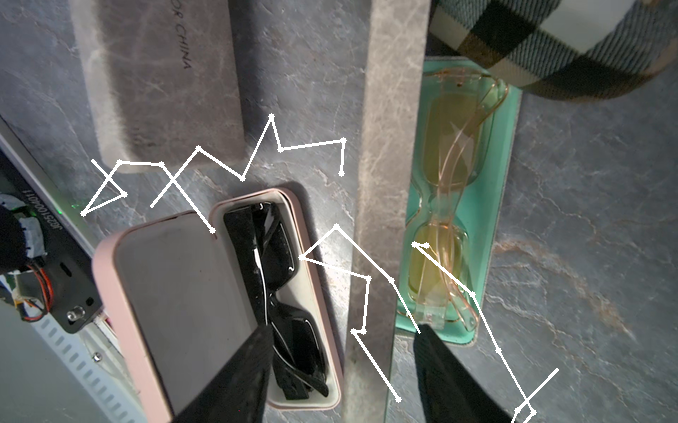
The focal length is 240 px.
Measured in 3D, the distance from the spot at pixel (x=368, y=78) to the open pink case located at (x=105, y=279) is 13.9cm.
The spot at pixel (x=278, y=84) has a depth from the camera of 16.1cm.
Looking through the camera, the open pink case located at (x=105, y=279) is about 10.8cm away.
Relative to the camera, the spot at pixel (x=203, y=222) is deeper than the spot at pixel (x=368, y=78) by 9.3cm.
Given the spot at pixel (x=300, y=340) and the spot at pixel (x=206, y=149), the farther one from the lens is the spot at pixel (x=300, y=340).
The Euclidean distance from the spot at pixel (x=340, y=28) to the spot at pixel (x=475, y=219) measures 14.2cm.
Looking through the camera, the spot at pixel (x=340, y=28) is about 14.8cm away.
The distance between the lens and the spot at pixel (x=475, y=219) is 15.3cm.
